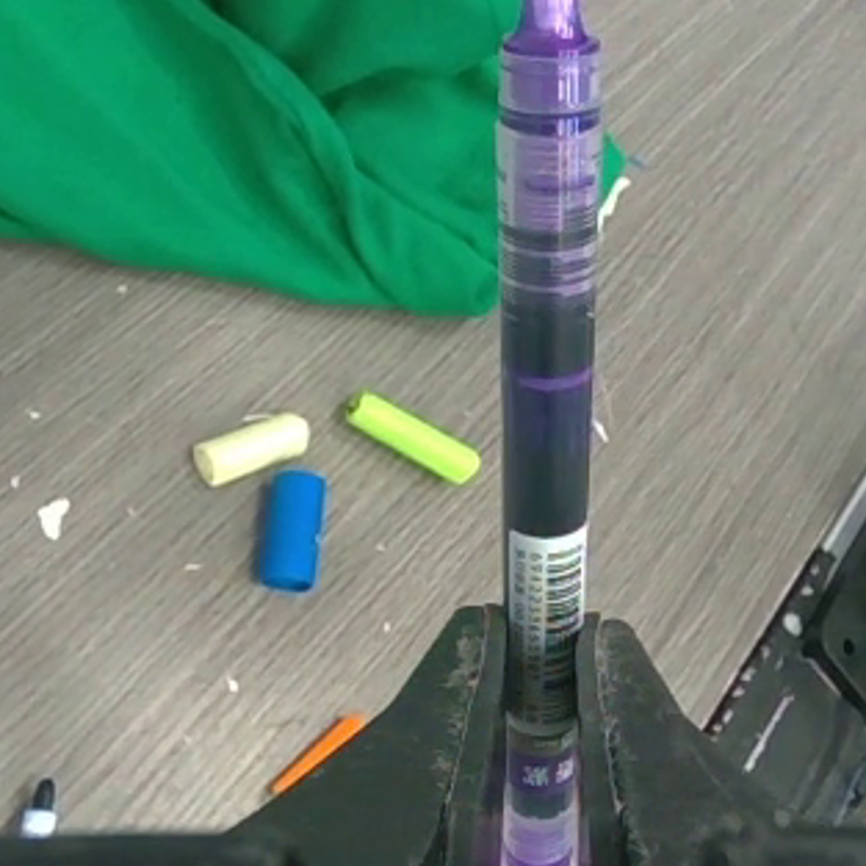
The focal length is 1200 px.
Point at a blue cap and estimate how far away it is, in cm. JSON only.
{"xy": [300, 491], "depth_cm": 32.9}
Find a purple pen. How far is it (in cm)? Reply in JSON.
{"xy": [551, 139], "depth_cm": 10.8}
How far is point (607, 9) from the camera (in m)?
0.470
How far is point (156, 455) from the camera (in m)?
0.320
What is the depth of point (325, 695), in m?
0.332
